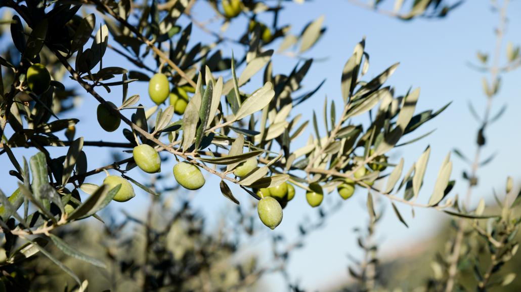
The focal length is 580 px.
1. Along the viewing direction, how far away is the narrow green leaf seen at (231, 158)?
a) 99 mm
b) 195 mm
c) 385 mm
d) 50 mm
c)
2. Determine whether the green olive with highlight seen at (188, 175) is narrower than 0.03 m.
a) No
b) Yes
b)
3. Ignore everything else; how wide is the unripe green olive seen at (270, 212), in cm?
1.7 cm
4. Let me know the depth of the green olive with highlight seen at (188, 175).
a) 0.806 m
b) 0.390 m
b)
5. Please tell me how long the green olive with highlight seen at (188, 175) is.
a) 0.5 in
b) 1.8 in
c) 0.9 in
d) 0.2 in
c)
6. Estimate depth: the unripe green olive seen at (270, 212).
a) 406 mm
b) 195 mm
a)
